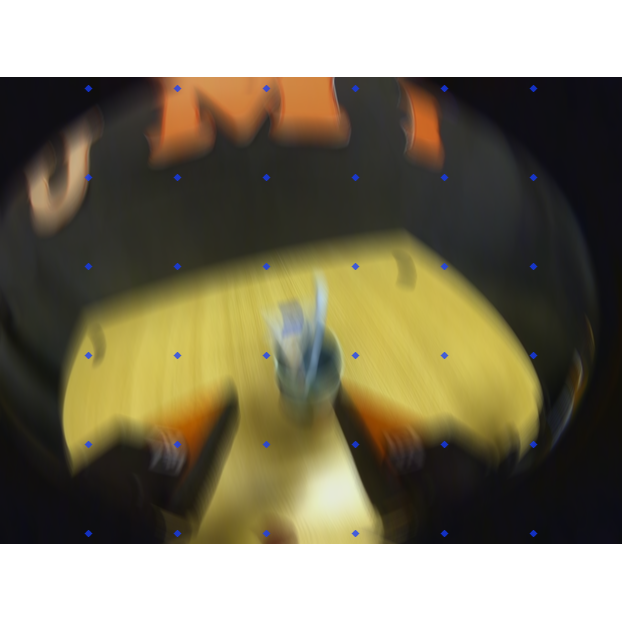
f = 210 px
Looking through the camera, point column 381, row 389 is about 0.271 m away.
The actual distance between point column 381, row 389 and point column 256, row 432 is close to 0.189 m.
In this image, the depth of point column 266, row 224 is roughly 0.399 m.
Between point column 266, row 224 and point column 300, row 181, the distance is 0.130 m.
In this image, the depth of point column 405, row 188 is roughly 0.401 m.
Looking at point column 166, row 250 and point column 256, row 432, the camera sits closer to point column 256, row 432.
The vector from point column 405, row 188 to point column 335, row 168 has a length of 0.202 m.
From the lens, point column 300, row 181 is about 0.344 m away.
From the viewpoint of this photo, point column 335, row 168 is 0.335 m away.
